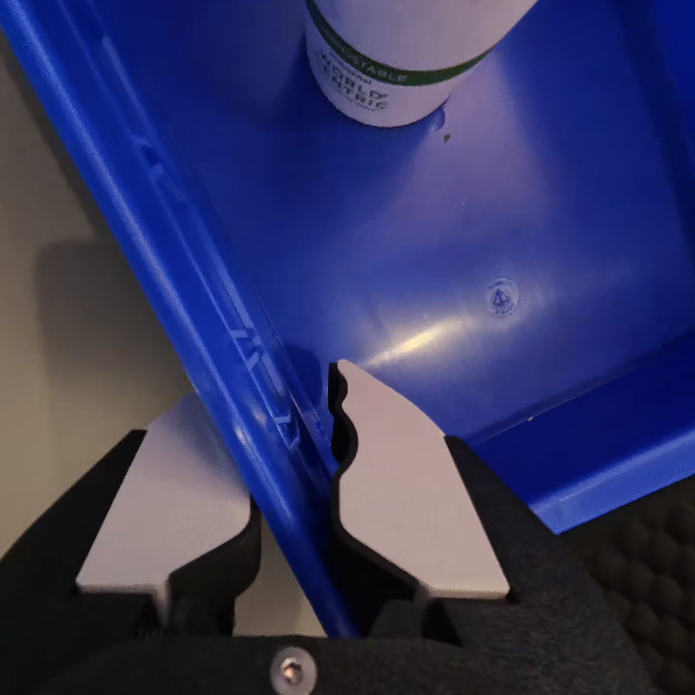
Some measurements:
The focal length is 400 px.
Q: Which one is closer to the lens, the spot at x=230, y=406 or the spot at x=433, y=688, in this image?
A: The spot at x=433, y=688.
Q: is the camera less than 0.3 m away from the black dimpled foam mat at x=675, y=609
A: Yes.
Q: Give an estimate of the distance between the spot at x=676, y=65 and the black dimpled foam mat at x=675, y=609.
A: About 0.221 m.
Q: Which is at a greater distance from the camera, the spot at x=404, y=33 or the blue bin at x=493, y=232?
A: The blue bin at x=493, y=232.
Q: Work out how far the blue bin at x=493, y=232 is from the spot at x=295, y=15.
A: About 0.109 m.
